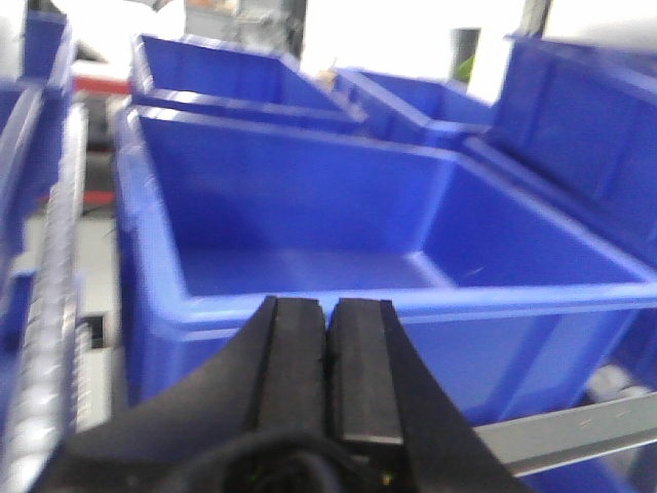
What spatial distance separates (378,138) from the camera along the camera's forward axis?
931 millimetres

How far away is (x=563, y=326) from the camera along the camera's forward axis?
0.449m

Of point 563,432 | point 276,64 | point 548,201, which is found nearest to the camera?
point 563,432

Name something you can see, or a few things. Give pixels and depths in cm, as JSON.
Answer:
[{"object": "blue box", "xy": [308, 204], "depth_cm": 68.0}]

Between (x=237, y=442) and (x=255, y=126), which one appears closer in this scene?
(x=237, y=442)

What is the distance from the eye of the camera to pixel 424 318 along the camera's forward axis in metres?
0.358

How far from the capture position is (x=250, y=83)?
116.4 centimetres

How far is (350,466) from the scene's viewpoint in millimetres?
70

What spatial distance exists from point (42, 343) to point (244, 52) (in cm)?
84.7

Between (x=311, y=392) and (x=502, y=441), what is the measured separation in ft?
1.562

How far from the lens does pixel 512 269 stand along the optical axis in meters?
0.635

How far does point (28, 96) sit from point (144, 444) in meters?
0.571

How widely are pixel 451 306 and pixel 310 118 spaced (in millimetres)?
447

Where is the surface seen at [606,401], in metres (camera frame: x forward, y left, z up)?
(0.565, -0.319, -0.196)

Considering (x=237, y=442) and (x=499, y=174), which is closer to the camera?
(x=237, y=442)

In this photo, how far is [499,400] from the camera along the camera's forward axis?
0.483 meters

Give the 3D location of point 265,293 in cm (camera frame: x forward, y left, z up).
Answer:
(59.1, 5.9, -8.1)

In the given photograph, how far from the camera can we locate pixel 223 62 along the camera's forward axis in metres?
1.133
